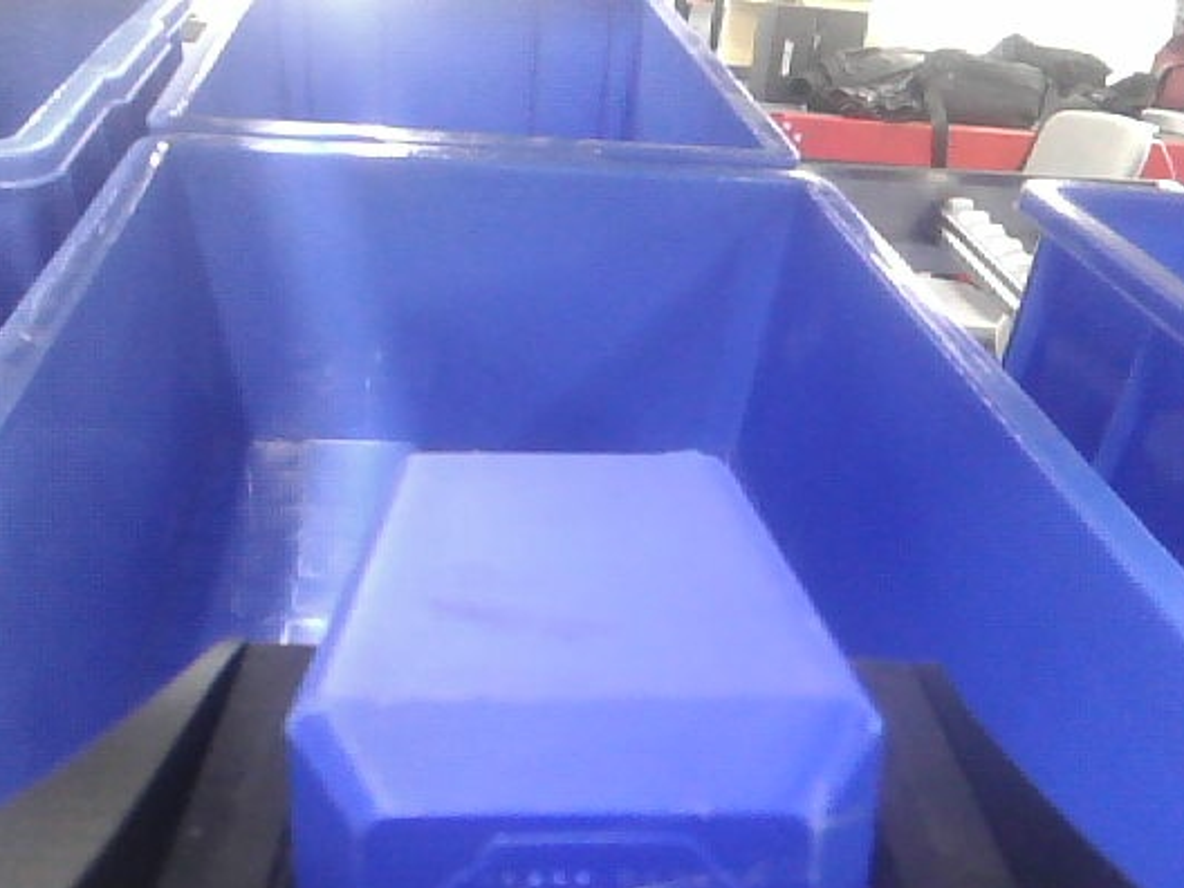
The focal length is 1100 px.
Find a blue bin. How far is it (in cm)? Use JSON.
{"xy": [595, 79], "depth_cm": 91.2}
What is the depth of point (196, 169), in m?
0.532
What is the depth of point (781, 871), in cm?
7.7
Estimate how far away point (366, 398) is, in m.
0.606
